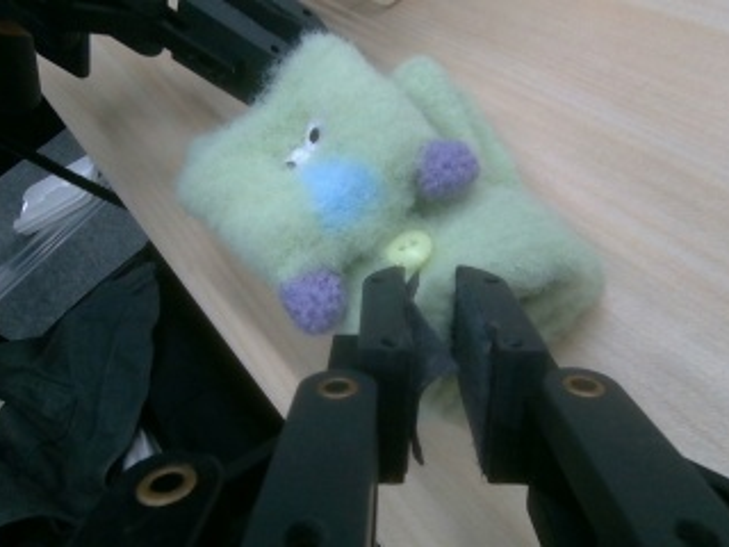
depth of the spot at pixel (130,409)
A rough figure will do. About 0.26 meters.
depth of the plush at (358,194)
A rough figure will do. About 0.12 meters.
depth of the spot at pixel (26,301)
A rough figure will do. About 1.21 meters.
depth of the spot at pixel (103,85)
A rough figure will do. About 0.28 meters.
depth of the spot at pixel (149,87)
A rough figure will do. About 0.26 meters.
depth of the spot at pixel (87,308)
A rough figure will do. About 0.32 meters.
